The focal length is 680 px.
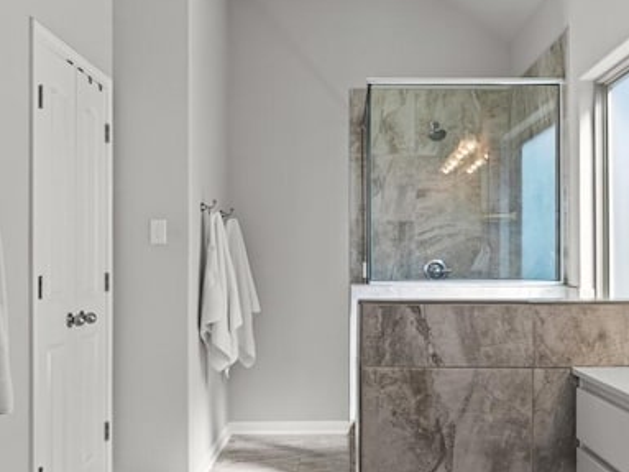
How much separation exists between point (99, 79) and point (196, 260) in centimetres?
97

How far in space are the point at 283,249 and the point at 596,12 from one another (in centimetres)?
233

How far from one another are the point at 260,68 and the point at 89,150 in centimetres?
174

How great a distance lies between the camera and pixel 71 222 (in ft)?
9.59

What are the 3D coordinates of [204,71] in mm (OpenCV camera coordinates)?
(-597, -892, 3810)

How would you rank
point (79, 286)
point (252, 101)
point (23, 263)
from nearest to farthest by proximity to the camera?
point (23, 263), point (79, 286), point (252, 101)

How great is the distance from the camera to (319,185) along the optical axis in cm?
453

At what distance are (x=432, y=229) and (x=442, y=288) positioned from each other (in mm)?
313

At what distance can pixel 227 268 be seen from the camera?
3813 millimetres

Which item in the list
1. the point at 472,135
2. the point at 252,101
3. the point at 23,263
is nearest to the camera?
the point at 23,263

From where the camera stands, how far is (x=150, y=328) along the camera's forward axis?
3.35 m

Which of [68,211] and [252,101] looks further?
[252,101]

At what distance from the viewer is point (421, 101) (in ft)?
11.9

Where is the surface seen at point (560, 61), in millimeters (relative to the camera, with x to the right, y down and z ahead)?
(1289, -908, 3583)

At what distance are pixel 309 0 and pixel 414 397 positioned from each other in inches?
135

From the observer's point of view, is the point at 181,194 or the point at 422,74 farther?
the point at 422,74

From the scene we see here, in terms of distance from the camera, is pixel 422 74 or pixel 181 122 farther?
pixel 422 74

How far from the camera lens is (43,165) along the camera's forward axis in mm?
2657

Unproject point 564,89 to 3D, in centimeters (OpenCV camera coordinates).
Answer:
(129, -75, 352)

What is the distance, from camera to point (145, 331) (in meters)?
3.35

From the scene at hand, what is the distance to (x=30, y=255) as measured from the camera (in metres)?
2.53

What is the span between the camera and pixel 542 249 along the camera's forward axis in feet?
11.3

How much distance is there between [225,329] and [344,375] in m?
1.18
